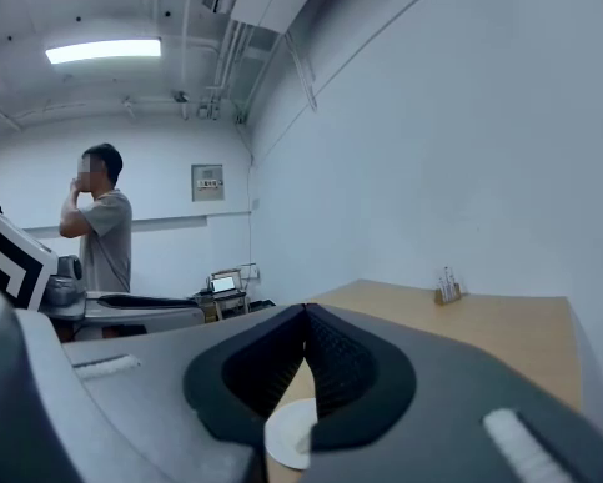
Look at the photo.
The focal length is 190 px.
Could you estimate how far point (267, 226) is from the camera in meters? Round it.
The camera is separated from point (267, 226) by 2.3 m.
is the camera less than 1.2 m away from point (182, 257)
no
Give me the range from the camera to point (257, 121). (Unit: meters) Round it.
Looking through the camera, point (257, 121) is about 2.1 m away.
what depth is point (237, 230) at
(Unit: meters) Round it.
Along the camera's viewing axis, point (237, 230) is 2.6 m out.
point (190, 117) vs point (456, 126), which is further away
In this photo, of point (190, 117) and point (456, 126), the more distant one is point (190, 117).
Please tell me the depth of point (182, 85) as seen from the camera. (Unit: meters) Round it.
Measured from the camera, point (182, 85) is 1.5 m away.
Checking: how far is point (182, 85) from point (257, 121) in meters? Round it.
From point (182, 85) to point (257, 121) it is 1.0 m.
